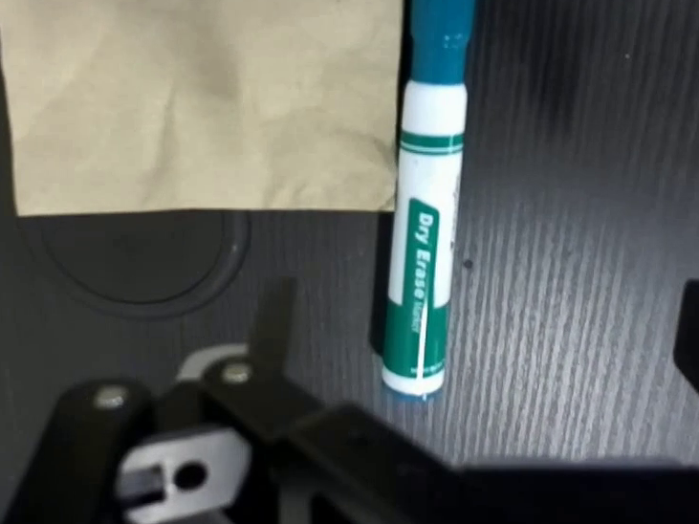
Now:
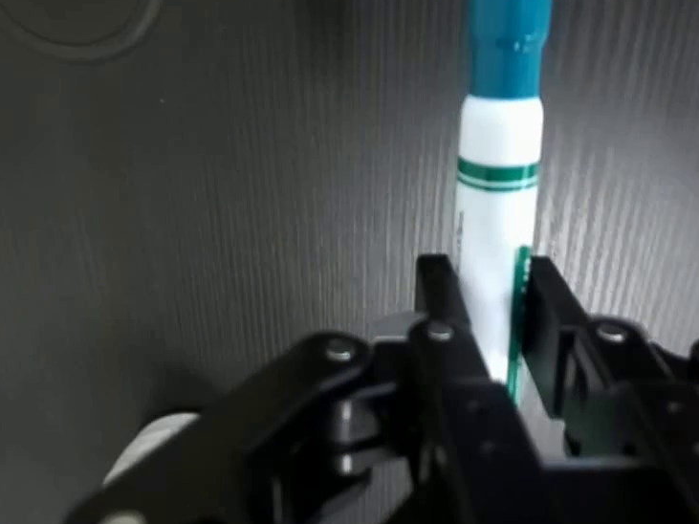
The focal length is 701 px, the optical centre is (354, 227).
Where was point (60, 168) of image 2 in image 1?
hidden
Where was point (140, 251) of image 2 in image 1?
hidden
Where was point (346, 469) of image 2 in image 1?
on the gripper
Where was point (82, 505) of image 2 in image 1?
on the gripper
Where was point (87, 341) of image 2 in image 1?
out of view
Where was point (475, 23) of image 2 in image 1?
moved
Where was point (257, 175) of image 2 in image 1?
hidden
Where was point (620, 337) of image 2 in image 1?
on the gripper
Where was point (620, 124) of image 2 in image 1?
out of view
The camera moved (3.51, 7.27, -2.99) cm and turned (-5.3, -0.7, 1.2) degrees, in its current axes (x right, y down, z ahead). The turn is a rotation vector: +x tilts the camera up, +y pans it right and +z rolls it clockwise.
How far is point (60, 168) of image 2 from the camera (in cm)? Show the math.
Match in image 1: hidden, so can't triangulate
Depth by eye ≈ 28.4 cm
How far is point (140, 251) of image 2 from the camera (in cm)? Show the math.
Match in image 1: hidden, so can't triangulate
Depth by eye ≈ 30.3 cm
